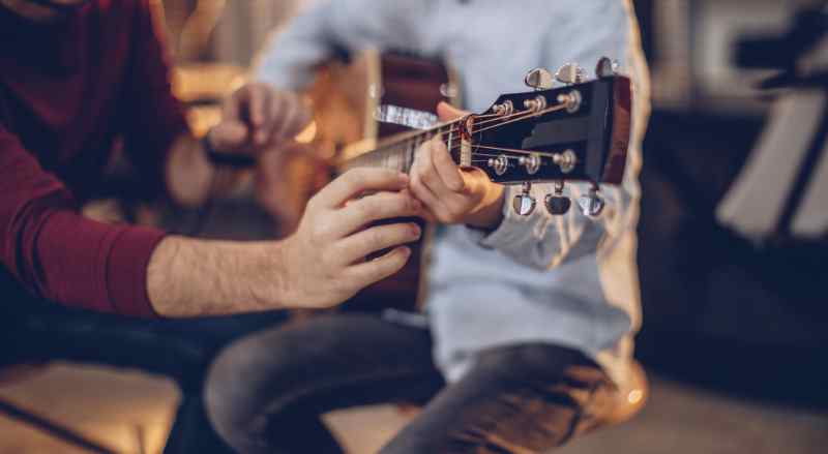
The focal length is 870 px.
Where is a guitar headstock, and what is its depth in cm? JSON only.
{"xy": [553, 134], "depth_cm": 62.2}
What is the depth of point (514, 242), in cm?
76.2
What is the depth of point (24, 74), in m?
0.908
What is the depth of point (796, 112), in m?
1.401
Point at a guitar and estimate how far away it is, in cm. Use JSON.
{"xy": [474, 139], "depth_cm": 68.1}
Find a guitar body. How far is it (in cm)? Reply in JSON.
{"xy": [362, 135], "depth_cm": 112.9}
